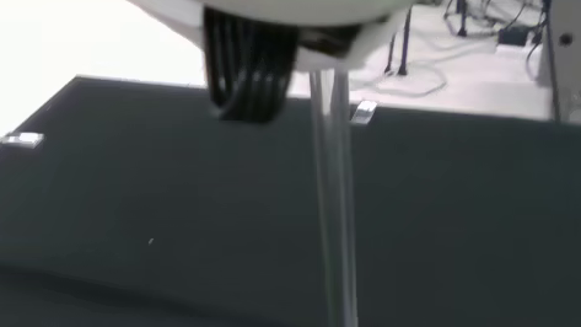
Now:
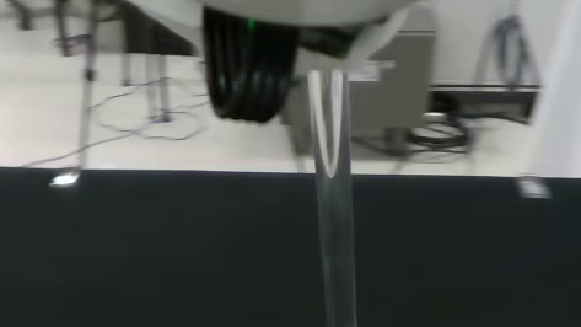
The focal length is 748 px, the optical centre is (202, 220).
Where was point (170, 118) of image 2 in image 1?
[407, 72]
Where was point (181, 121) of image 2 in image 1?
[419, 75]
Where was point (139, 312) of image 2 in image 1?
[476, 268]
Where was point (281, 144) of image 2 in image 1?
[537, 108]
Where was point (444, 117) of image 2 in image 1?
out of view
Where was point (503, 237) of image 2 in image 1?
out of view
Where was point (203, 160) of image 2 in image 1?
hidden
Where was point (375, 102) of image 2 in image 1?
out of view
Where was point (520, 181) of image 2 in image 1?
out of view
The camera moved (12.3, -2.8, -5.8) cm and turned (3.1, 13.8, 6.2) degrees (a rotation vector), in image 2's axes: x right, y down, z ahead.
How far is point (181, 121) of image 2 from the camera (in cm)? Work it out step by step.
In image 1: (419, 75)
Lens distortion: small
Corrected for the turn = (419, 75) rotated by (-3.1, -13.8, -6.2) degrees = (218, 109)
Parallax in x = 218 - 181 = 37 px
Pixels from centre = 218 - 202 = 16 px
Depth = (focal length * move right - pixels from centre * move ahead) / parallax = (748 * 12.3 - 16 * (-5.8)) / 37 = (9200.4 - (-92.8)) / 37 = 9293.2 / 37 = 251.2 cm
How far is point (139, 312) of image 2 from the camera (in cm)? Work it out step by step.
In image 1: (476, 268)
Lens distortion: small
Corrected for the turn = (476, 268) rotated by (-3.1, -13.8, -6.2) degrees = (291, 286)
Parallax in x = 291 - 139 = 152 px
Pixels from centre = 291 - 202 = 89 px
Depth = (focal length * move right - pixels from centre * move ahead) / parallax = (748 * 12.3 - 89 * (-5.8)) / 152 = (9200.4 - (-516.2)) / 152 = 9716.6 / 152 = 63.9 cm
